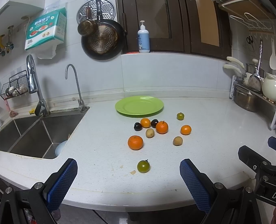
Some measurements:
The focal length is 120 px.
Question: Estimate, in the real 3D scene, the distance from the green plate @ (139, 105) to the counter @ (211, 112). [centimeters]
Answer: 34.9cm

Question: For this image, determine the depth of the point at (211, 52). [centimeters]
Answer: 65.1cm

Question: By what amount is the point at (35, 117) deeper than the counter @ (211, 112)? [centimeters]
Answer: 9.1cm

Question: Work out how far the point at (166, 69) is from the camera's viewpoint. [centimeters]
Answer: 64.3cm

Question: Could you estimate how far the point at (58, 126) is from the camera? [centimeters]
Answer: 61.5cm

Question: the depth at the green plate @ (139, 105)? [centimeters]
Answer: 59.2cm

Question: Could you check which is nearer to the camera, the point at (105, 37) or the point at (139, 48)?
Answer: The point at (105, 37)

